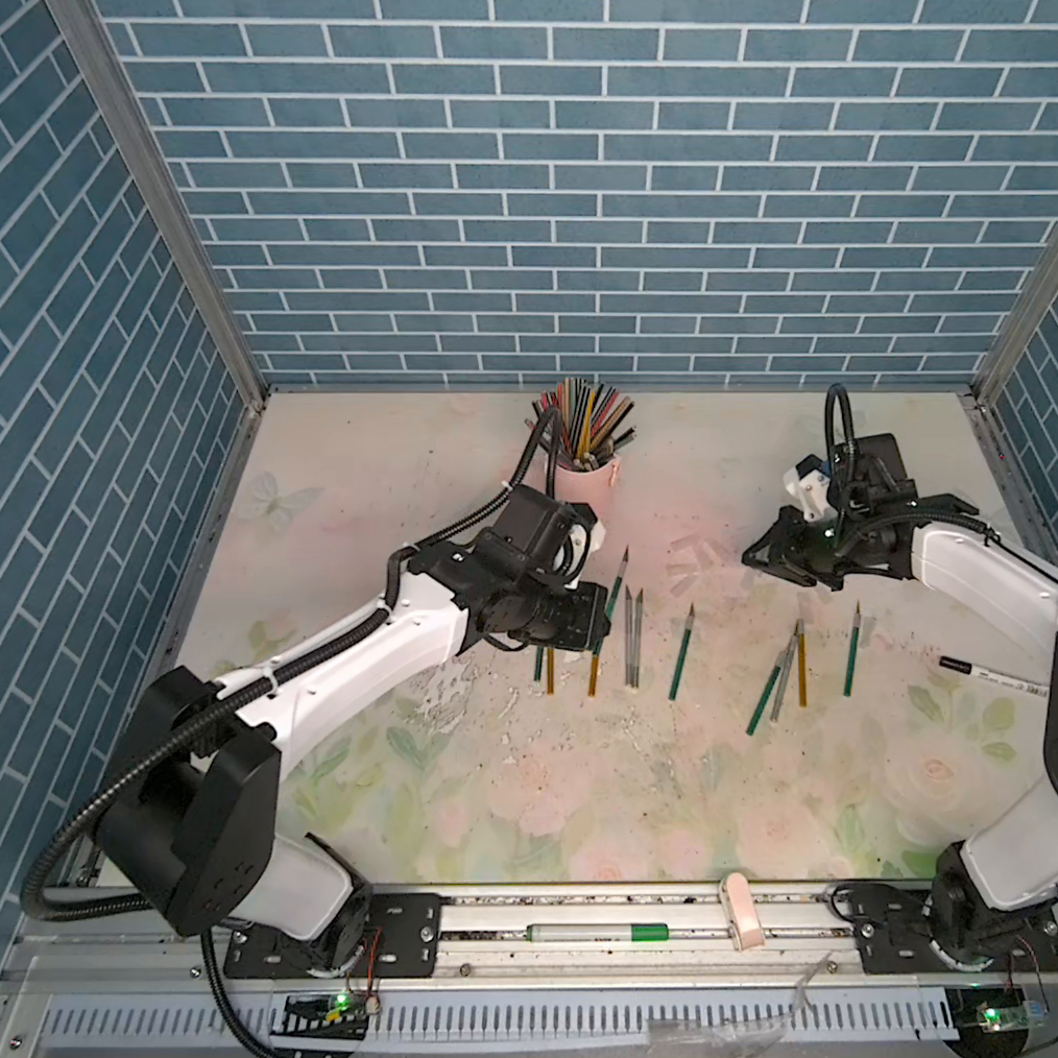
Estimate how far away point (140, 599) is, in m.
0.971
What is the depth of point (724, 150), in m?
0.962
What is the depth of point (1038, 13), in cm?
84.8
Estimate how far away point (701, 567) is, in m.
1.032
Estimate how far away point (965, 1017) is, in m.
0.726
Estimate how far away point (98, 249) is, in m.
0.878
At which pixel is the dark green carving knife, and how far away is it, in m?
(771, 679), 0.925 m
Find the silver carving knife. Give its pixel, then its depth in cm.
(779, 679), 92.5 cm
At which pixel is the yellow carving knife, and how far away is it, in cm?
(798, 630), 96.7 cm
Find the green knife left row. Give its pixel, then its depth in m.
(679, 679), 0.925 m
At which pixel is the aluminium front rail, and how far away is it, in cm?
(73, 977), 74.2 cm
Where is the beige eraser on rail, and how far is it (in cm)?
(746, 918), 73.9 cm
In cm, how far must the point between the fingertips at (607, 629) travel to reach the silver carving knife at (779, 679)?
24.0
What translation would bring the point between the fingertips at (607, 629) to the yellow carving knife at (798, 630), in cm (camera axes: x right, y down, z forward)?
24.3, 3.0, 13.0
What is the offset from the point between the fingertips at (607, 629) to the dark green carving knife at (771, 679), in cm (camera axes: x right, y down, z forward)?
19.9, 8.0, 8.9
